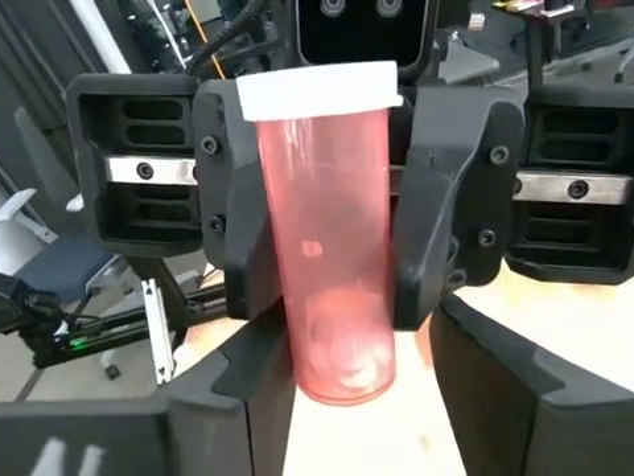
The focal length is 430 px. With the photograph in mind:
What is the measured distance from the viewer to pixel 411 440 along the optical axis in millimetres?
423

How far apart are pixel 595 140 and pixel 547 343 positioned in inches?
15.98

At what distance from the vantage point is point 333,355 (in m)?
0.084

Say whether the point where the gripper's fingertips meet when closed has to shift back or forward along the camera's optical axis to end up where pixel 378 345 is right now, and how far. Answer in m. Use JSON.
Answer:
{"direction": "back", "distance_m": 0.023}

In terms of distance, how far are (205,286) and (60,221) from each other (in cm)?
180.1

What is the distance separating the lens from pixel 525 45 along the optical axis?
309.7 cm

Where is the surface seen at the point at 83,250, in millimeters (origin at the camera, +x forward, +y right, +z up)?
(1922, -1035, -56)

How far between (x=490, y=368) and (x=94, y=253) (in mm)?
2047

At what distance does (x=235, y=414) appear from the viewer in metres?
0.057

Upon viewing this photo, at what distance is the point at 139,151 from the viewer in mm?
146

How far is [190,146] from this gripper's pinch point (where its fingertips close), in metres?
0.080

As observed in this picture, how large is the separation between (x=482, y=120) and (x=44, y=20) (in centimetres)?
342.1

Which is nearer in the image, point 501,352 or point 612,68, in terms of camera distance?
point 501,352

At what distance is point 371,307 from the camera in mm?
83

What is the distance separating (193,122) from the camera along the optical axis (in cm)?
12.6

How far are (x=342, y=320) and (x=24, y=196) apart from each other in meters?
2.400

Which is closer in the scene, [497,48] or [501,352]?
[501,352]

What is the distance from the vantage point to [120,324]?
750 millimetres

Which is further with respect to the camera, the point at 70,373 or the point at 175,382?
the point at 70,373

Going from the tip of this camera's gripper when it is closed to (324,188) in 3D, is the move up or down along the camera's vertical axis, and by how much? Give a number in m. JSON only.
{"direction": "up", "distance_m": 0.027}

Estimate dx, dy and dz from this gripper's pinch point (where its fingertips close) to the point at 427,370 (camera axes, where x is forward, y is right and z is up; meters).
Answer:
(0.375, 0.113, -0.133)

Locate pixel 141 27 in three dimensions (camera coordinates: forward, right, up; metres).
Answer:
(3.305, -1.345, 1.621)

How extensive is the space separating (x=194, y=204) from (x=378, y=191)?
0.292 feet

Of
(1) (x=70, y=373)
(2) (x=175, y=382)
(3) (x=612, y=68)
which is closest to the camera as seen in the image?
(2) (x=175, y=382)

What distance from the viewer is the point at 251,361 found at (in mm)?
71

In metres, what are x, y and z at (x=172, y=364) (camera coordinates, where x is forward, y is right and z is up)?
(0.633, -0.212, -0.185)

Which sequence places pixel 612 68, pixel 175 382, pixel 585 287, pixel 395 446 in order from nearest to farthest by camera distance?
pixel 175 382, pixel 395 446, pixel 585 287, pixel 612 68
